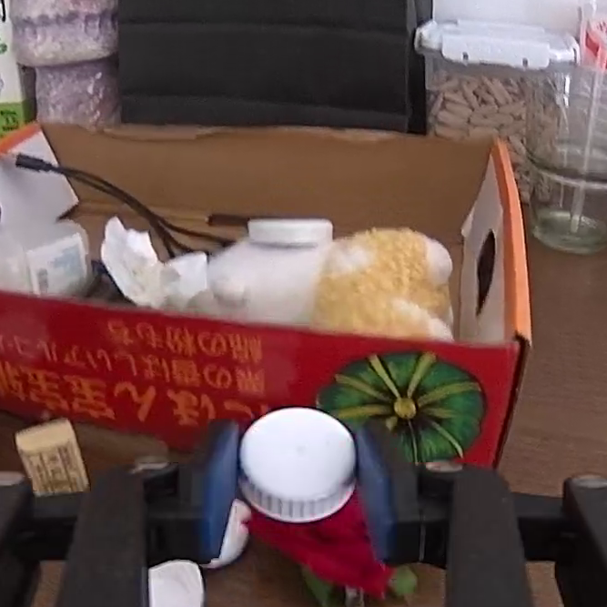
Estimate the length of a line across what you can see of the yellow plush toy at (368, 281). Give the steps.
True size ≈ 5.9 cm
Edges: (317, 280), (450, 284)
Apparent size = √((450 − 317)² + (284 − 280)²) = 133 px
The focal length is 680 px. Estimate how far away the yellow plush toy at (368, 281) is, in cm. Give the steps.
Depth = focal length × true size / apparent size = 680 × 5.9 / 133 = 30.2 cm
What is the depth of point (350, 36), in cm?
48.9
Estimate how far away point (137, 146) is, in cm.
46.6
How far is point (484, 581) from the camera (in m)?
0.066
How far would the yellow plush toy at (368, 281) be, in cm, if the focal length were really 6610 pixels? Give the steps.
Depth = focal length × true size / apparent size = 6610 × 5.9 / 133 = 293.2 cm
